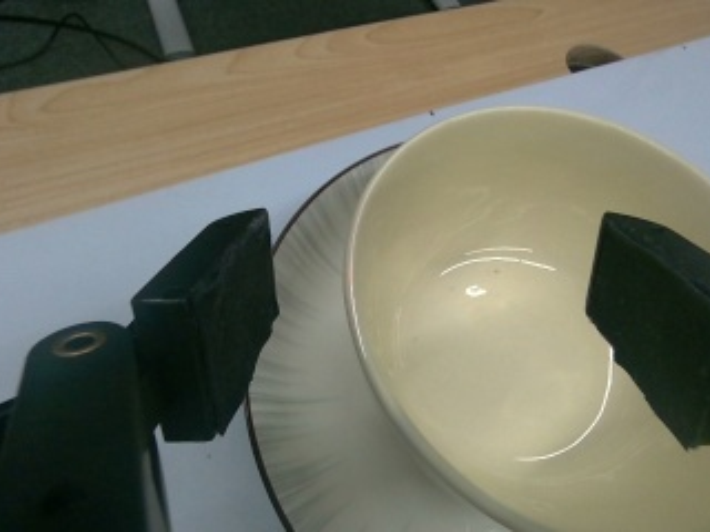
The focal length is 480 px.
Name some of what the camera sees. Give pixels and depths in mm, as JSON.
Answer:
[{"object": "plate", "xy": [311, 375], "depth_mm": 160}, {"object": "bowl", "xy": [504, 322], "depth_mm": 184}]

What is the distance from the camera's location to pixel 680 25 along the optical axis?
0.341 meters

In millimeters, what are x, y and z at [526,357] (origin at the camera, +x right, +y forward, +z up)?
(66, 178, -35)

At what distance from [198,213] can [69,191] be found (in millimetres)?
68

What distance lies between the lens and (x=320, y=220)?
0.174 metres

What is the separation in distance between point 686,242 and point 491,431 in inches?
3.99

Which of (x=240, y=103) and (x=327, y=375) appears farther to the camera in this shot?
(x=240, y=103)

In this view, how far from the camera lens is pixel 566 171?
15.4 centimetres

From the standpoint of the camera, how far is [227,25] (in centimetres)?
125.7

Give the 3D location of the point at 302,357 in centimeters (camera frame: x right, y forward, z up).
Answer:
(-1.7, 16.1, -3.0)

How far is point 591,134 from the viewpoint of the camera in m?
0.144

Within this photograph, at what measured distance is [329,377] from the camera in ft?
0.535

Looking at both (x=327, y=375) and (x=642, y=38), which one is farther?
(x=642, y=38)

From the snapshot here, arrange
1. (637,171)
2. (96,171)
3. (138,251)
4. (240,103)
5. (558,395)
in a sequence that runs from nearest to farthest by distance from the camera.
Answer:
1. (637,171)
2. (558,395)
3. (138,251)
4. (96,171)
5. (240,103)

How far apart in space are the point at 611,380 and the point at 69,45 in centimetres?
140.4

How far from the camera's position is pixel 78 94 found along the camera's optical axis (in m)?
0.256

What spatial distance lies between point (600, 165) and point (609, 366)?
7.9 centimetres

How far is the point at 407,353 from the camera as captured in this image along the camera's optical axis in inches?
6.91
